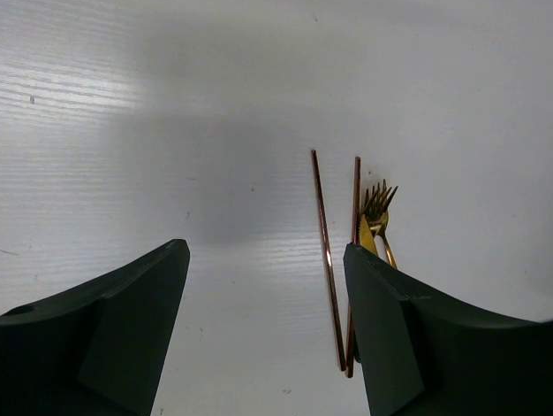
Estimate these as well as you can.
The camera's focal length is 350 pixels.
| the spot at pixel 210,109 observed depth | 234mm. |
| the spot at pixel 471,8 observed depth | 270mm. |
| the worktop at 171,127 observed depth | 230mm. |
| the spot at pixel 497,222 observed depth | 358mm. |
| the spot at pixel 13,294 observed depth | 231mm. |
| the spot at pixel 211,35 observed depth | 220mm. |
